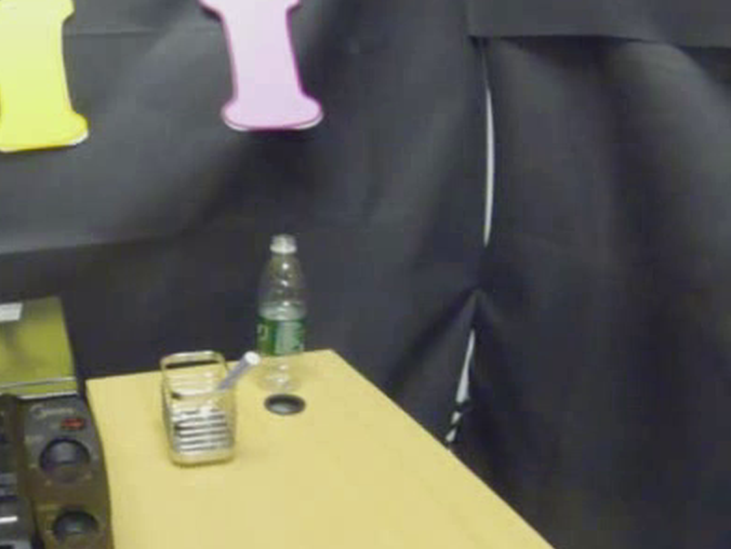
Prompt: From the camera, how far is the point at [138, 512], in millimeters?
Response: 504

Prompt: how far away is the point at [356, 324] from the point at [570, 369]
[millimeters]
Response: 437

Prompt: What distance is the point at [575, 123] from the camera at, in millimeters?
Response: 1032

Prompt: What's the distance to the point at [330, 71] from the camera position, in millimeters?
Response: 1041

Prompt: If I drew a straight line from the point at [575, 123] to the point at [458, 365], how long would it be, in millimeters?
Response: 662

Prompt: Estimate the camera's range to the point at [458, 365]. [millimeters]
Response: 1359

